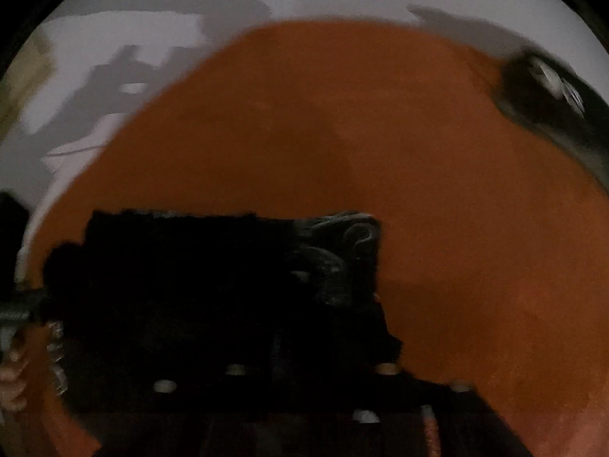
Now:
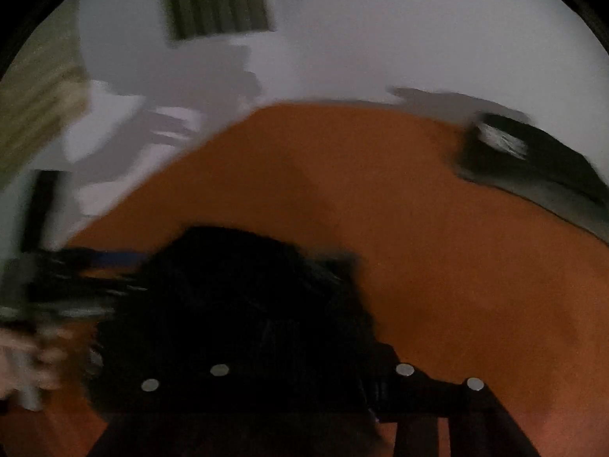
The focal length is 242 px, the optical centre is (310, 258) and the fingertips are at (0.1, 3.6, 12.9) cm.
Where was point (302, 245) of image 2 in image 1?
[316, 209]
